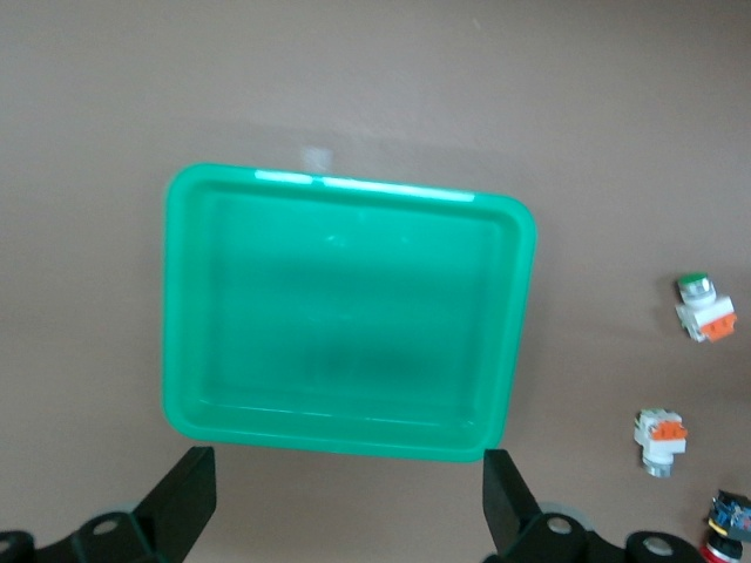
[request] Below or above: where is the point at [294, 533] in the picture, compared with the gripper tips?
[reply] Below
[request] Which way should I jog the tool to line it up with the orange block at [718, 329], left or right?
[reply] Right
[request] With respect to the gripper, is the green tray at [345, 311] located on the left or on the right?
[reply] Left
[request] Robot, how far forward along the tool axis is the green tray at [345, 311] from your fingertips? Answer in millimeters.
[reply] About 290 mm
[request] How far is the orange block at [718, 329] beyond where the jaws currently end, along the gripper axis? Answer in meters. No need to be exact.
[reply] About 0.27 m
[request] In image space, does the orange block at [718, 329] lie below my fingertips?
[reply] No
